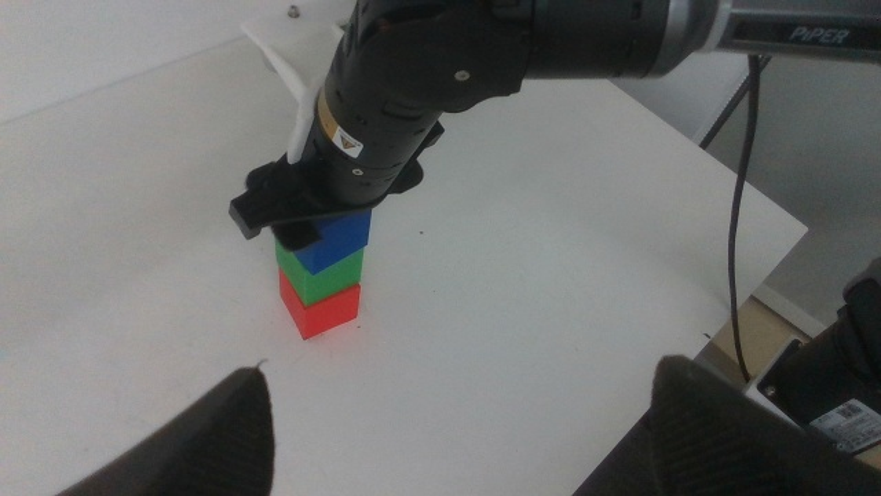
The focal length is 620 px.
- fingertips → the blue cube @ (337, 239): 323 millimeters
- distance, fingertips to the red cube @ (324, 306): 388 millimeters
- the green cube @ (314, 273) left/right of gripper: left
